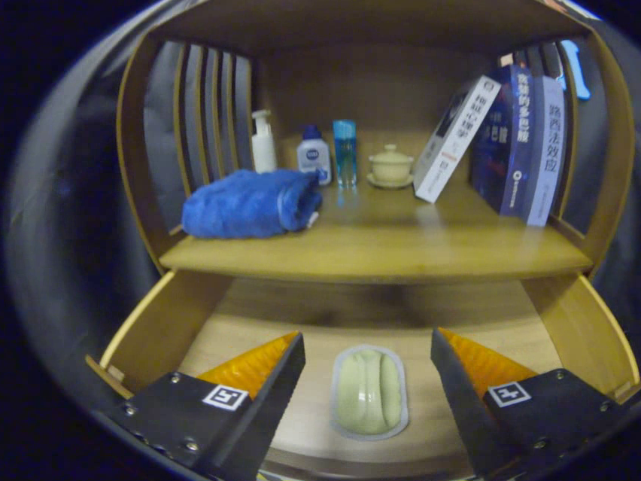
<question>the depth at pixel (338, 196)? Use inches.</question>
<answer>16.4</answer>
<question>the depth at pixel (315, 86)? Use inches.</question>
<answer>16.8</answer>
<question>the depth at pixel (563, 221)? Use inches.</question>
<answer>8.5</answer>
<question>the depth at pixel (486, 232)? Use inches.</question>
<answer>9.9</answer>
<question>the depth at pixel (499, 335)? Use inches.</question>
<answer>8.8</answer>
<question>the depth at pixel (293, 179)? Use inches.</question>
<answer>12.5</answer>
